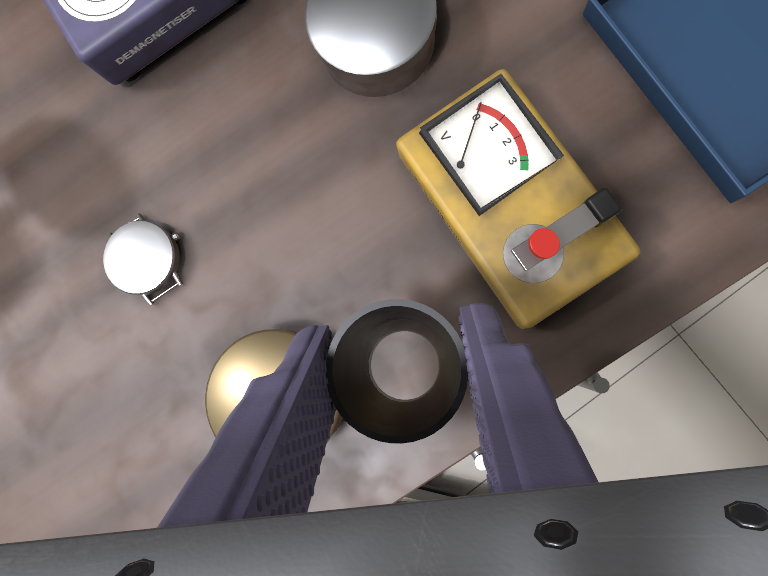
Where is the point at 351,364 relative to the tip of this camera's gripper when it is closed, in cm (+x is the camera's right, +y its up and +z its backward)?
(-1.5, -0.4, 0.5)

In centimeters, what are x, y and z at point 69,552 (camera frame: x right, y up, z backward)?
(-4.2, -3.5, -7.4)

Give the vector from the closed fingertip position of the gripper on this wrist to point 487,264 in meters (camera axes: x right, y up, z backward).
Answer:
(0.047, 0.032, -0.098)

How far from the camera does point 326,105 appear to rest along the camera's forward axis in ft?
1.059

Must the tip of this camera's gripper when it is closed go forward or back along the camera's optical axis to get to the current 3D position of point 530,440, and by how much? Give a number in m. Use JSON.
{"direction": "back", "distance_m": 0.085}

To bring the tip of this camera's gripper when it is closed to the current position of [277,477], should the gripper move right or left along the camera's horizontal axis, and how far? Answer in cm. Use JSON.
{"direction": "left", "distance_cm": 2.6}

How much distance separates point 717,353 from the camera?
1037 millimetres

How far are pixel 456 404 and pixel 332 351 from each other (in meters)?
0.039

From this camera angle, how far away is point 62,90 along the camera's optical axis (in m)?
0.343

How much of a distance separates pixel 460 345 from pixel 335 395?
40mm

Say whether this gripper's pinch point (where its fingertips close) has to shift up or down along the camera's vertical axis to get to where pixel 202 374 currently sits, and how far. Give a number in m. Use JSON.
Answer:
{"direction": "down", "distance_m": 0.029}

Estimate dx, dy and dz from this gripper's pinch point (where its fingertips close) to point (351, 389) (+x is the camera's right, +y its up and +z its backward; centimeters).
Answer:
(-1.5, -1.2, 0.9)

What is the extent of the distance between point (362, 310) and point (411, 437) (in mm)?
40

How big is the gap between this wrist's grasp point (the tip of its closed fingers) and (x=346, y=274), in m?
0.133

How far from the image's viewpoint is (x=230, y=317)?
0.317m

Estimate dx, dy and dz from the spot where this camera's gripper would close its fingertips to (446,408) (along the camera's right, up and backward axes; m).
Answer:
(0.013, -0.015, 0.020)

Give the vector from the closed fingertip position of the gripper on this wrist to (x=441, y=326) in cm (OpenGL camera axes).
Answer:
(1.2, 0.9, 1.9)

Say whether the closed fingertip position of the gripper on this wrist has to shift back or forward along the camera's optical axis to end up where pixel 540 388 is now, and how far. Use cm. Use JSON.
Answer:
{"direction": "back", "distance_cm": 6.7}

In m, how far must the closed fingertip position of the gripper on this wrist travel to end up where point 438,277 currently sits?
0.127

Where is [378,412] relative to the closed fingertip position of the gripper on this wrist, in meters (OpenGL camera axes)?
(-0.007, -0.019, 0.007)
